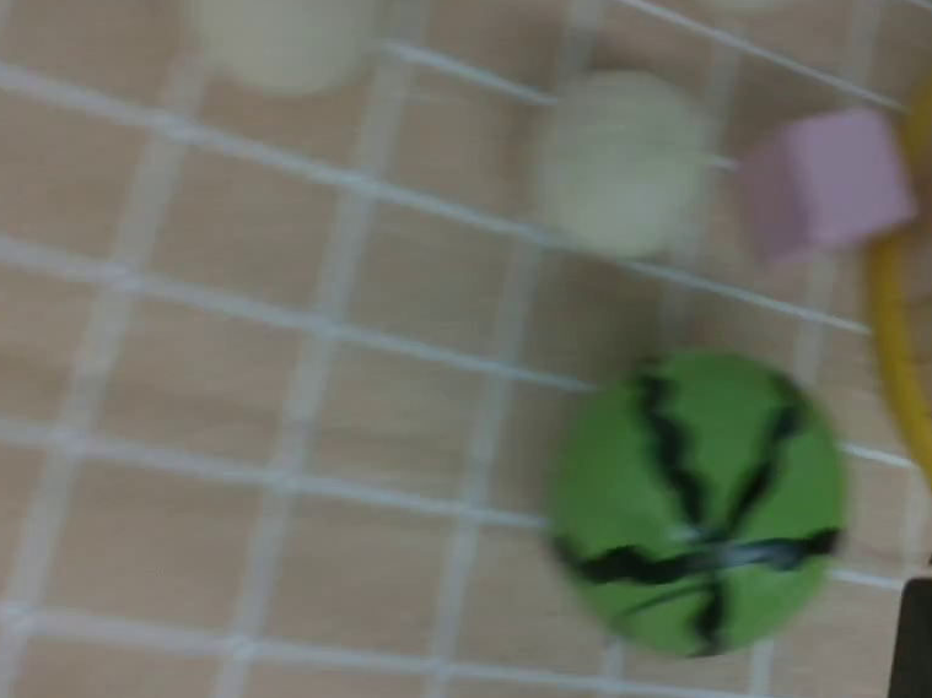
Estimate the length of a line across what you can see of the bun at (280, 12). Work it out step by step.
Physical size: about 4.7 cm
Opposite edges: (188, 12), (378, 12)
Apparent size = 378 - 188 = 190 px
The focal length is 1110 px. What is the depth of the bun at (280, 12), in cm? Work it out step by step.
Distance = focal length * physical size / apparent size = 1110 * 4.7 / 190 = 27.5 cm
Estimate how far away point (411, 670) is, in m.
0.280
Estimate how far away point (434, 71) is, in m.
0.307
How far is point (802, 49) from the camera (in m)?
0.359
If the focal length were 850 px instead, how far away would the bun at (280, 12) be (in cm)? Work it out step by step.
Distance = focal length * physical size / apparent size = 850 * 4.7 / 190 = 21.0 cm
